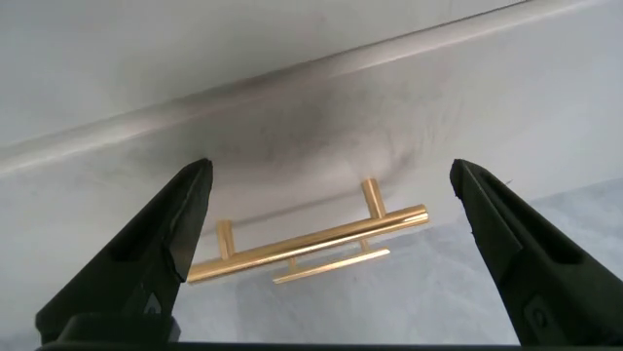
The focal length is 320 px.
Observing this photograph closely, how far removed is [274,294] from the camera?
2.097 feet

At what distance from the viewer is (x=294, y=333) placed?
610 mm

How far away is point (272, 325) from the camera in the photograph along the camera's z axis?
24.48 inches

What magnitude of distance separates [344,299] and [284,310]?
0.120 meters

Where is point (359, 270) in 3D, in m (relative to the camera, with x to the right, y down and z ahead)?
(0.100, 0.192, 0.631)

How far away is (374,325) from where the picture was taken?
59.3 centimetres

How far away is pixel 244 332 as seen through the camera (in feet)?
2.050

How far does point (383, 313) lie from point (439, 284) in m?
0.121

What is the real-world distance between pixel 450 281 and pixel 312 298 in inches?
10.48

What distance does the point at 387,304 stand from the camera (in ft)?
1.972

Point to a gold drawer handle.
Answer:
(307,243)

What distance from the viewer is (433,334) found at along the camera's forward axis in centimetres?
57.1

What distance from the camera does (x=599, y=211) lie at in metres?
0.603

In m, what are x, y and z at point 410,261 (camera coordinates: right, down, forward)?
(0.198, 0.172, 0.621)
